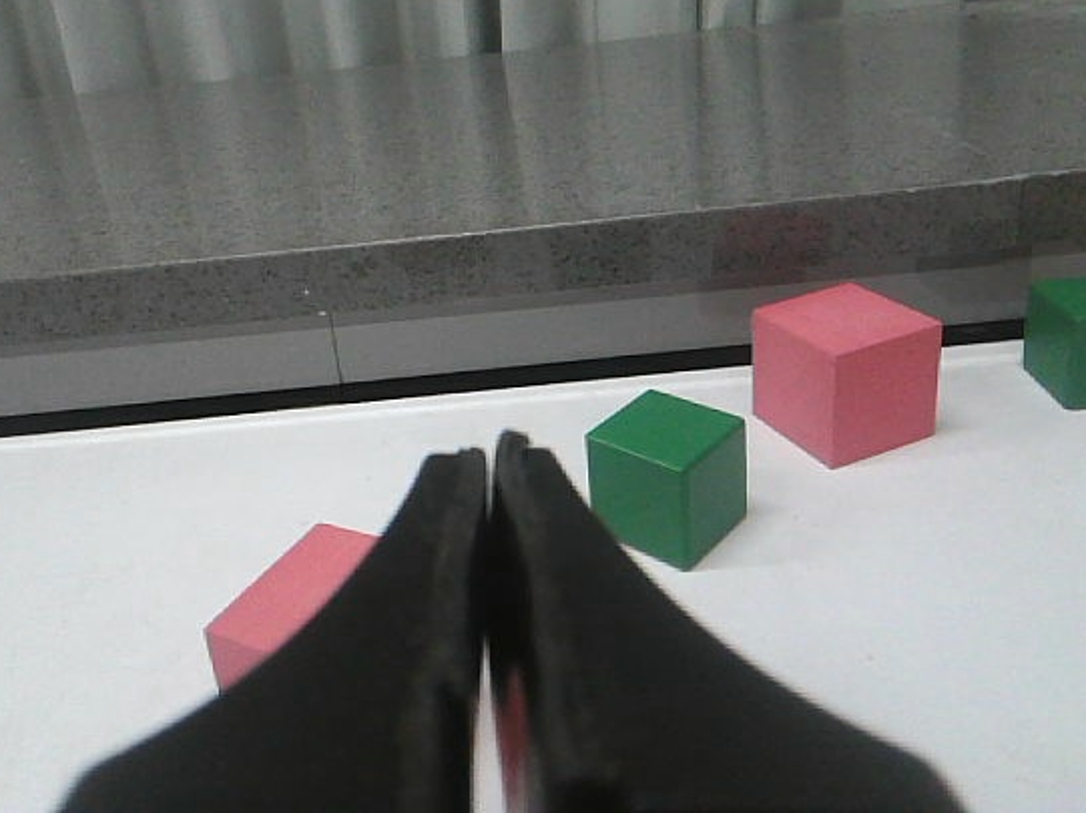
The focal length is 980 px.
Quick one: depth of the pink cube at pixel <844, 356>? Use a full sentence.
From where the picture was taken, the pink cube at pixel <844, 356> is about 44.1cm away.
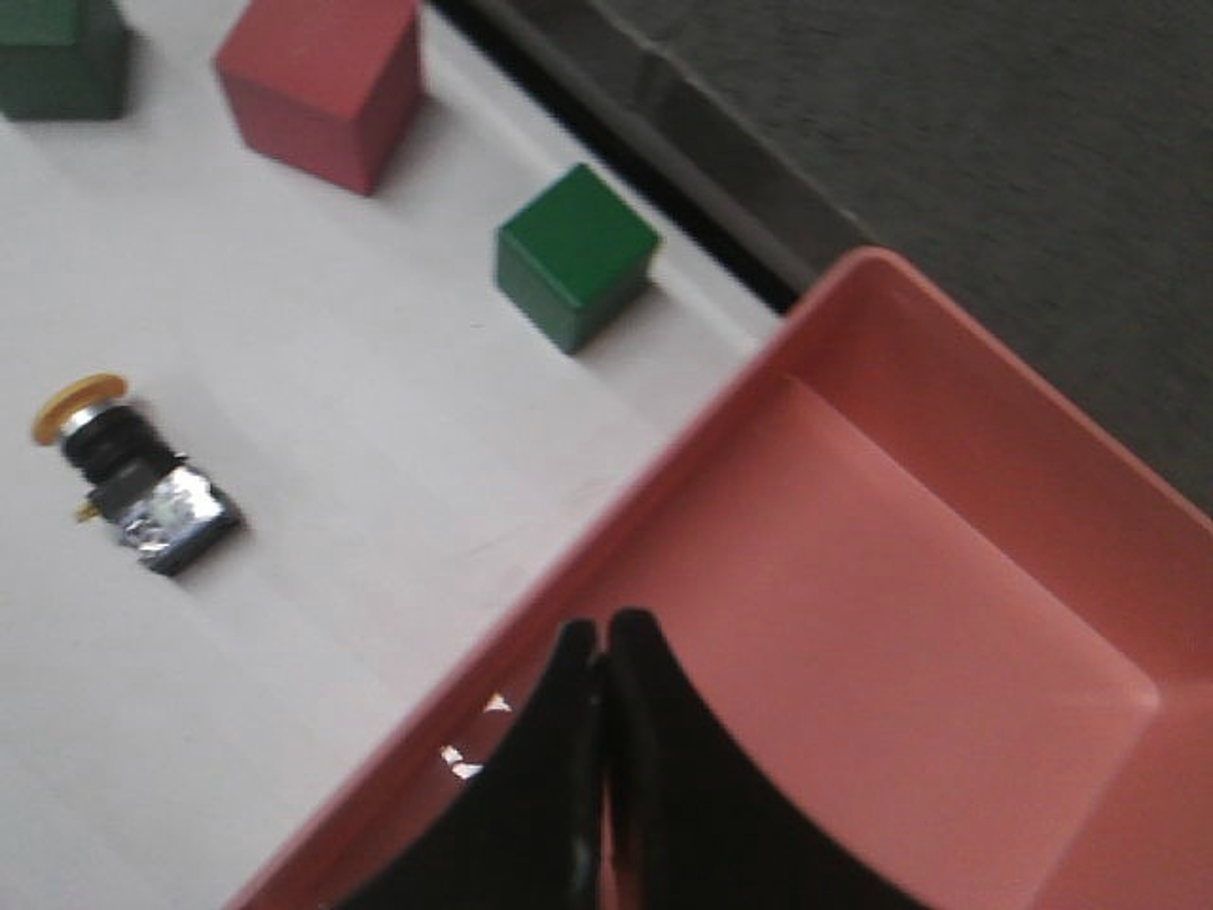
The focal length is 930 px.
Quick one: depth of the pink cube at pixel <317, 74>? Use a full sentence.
From where the picture was taken, the pink cube at pixel <317, 74> is about 36.4cm away.
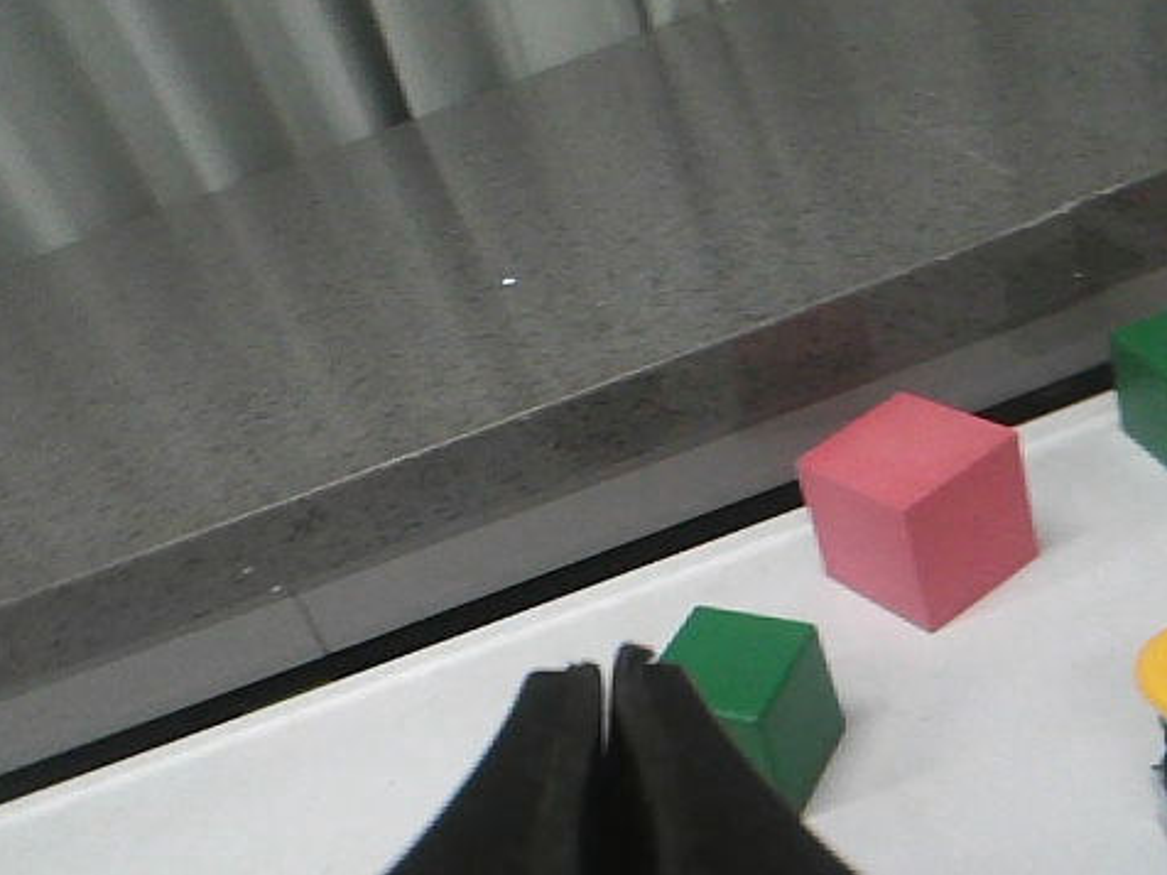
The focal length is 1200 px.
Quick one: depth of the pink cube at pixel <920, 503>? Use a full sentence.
From where the picture was taken, the pink cube at pixel <920, 503> is about 43.6cm away.
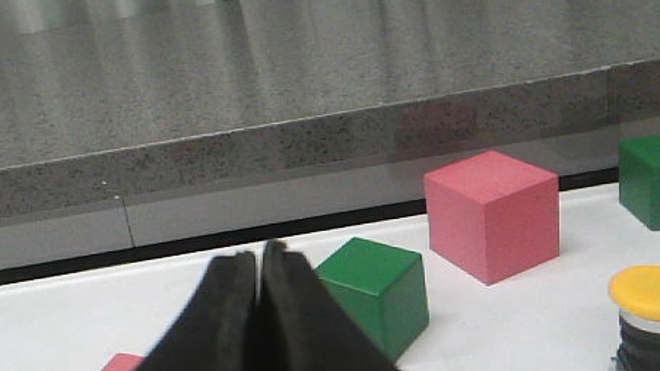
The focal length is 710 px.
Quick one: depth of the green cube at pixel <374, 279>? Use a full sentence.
From where the picture was taken, the green cube at pixel <374, 279> is about 40.5cm away.
